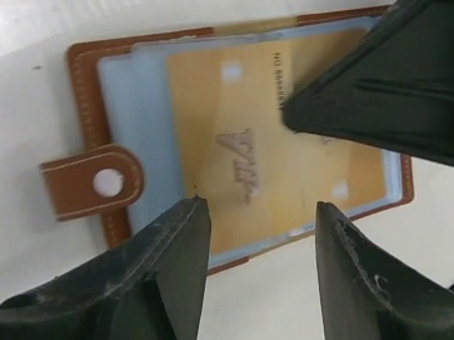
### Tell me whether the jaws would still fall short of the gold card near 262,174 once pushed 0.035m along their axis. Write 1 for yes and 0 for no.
1

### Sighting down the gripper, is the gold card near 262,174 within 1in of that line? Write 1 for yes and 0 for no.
0

